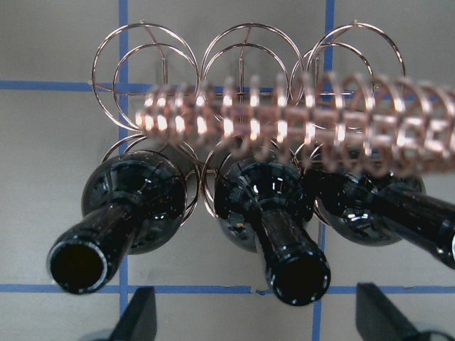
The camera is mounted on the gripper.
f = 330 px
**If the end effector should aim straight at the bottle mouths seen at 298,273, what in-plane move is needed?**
right 18 millimeters, up 16 millimeters

